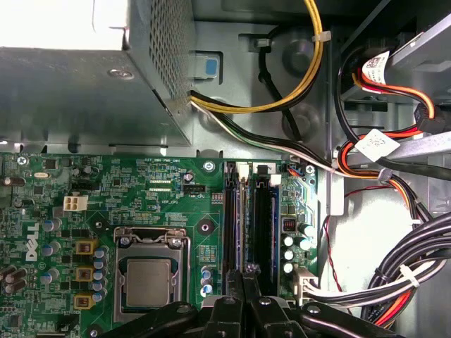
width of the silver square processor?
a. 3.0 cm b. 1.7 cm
a
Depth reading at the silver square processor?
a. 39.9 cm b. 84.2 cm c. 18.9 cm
c
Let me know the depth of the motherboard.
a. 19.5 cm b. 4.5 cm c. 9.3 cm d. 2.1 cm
a
